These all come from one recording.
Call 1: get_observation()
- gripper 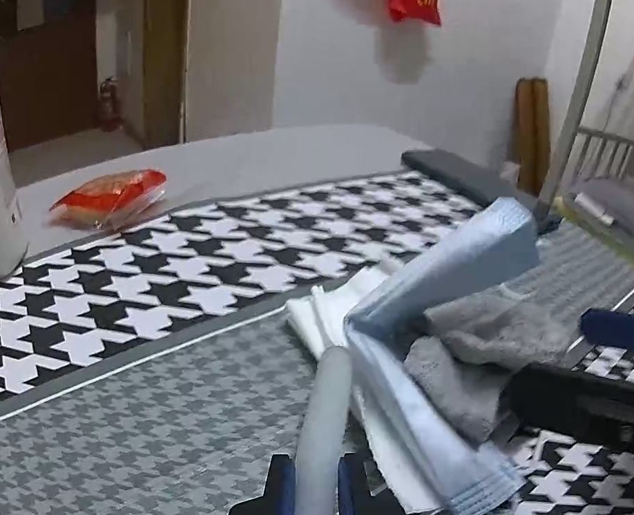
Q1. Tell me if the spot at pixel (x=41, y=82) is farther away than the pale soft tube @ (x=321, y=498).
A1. yes

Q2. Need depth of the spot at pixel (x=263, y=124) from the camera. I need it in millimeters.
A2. approx. 1369 millimetres

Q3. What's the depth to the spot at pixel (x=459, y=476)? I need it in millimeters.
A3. approx. 124 millimetres

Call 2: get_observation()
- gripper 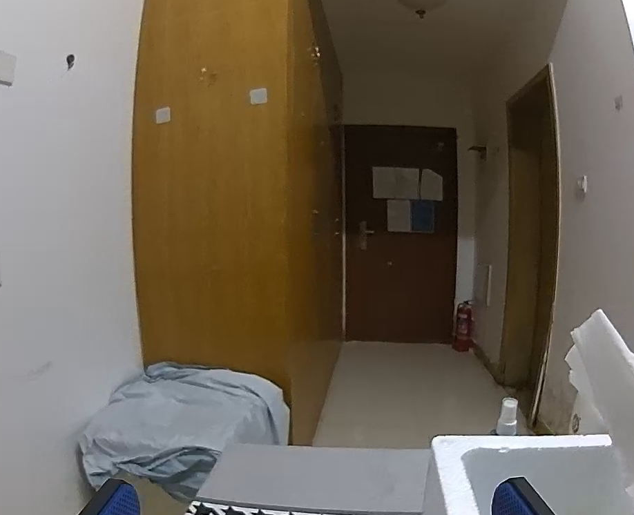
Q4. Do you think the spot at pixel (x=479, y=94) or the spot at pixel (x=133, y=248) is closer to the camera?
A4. the spot at pixel (x=133, y=248)

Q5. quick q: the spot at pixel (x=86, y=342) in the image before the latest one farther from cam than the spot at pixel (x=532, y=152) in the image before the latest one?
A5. no

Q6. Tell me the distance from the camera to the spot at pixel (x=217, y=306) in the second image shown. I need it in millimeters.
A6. approx. 1489 millimetres

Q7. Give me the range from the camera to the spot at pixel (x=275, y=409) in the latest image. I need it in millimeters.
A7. approx. 1372 millimetres

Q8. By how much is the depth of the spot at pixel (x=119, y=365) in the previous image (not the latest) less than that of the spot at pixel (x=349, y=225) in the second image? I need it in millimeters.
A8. 3790 millimetres

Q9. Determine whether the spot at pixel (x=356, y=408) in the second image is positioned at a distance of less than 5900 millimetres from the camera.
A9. yes

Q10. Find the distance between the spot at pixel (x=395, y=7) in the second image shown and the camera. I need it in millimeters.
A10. approx. 2490 millimetres

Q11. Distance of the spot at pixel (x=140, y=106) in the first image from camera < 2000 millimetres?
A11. no

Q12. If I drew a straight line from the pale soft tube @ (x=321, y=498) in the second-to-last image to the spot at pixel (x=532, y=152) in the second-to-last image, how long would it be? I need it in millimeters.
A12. approx. 2335 millimetres

